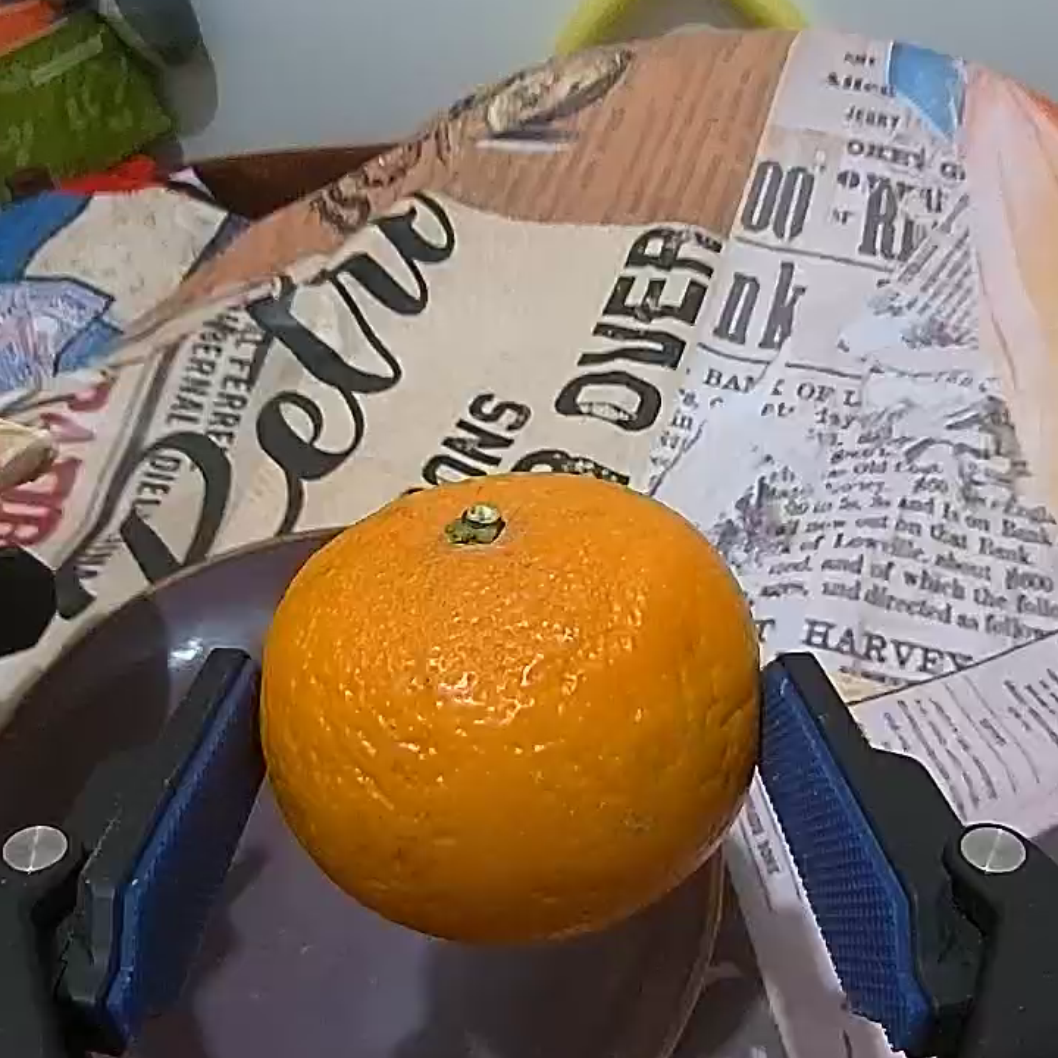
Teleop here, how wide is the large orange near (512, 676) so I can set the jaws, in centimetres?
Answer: Just about 5.8 cm.
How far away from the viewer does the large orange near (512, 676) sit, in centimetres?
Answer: I'd say 9.3 cm.
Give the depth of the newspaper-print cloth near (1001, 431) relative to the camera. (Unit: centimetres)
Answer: It's roughly 28.9 cm from the lens.
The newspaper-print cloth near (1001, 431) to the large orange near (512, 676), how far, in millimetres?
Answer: Close to 265 mm.
